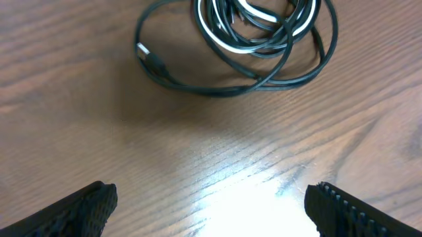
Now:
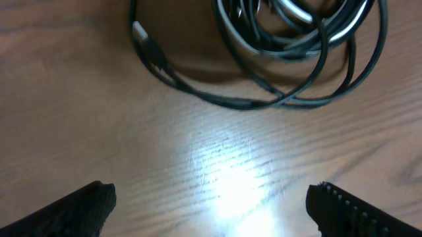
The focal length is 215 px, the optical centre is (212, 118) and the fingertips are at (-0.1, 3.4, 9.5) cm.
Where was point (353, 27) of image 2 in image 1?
[311, 20]
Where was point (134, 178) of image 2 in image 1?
[147, 184]
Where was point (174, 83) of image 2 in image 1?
[171, 84]
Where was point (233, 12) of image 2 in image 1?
[214, 28]
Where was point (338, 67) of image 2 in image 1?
[313, 55]
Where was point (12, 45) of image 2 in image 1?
[47, 79]
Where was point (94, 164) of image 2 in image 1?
[110, 174]
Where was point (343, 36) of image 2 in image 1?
[305, 29]
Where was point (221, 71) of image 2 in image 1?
[215, 74]
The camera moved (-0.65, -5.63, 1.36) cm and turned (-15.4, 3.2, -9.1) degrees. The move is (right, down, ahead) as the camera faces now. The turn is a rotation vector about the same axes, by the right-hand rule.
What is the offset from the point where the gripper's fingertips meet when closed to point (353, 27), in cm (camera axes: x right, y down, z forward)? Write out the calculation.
In image 1: (311, 20)
Lens distortion: small
With the camera's turn undone = (311, 20) rotated by (15.4, -3.2, 9.1) degrees = (333, -37)
Disparity in y = -37 - 27 = -64 px
Pixels from centre = -37 - 118 = -155 px
Depth = (focal length · move down - pixels from centre · move ahead) / disparity = (215 · (-5.63) - (-155) · 1.36) / (-64) = (-1210.45 - (-210.8)) / (-64) = -999.65 / (-64) = 15.6 cm
Right of the camera ≈ 10.4 cm
Down from the camera ≈ -6.7 cm
Offset = (right, down, depth) - fingertips = (10.4, -6.7, 15.6) - (-0.1, 3.4, 9.5) = (10.5, -10.1, 6.1) cm
Would closing now pinch that exact spot? no
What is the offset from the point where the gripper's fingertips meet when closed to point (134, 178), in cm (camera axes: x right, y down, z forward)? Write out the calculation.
In image 1: (147, 184)
Lens distortion: small
With the camera's turn undone = (147, 184) rotated by (15.4, -3.2, 9.1) degrees = (131, 113)
Disparity in y = 113 - 178 = -65 px
Pixels from centre = 113 - 118 = -5 px
Depth = (focal length · move down - pixels from centre · move ahead) / disparity = (215 · (-5.63) - (-5) · 1.36) / (-65) = (-1210.45 - (-6.8)) / (-65) = -1203.65 / (-65) = 18.5 cm
Right of the camera = (x - centre x) · depth / focal length = (134 - 212) · 18.5 / 215 = -6.7 cm
Down from the camera = (y - centre y) · depth / focal length = (178 - 118) · 18.5 / 215 = 5.2 cm
Offset = (right, down, depth) - fingertips = (-6.7, 5.2, 18.5) - (-0.1, 3.4, 9.5) = (-6.6, 1.8, 9.0) cm
Would closing now pinch that exact spot? no
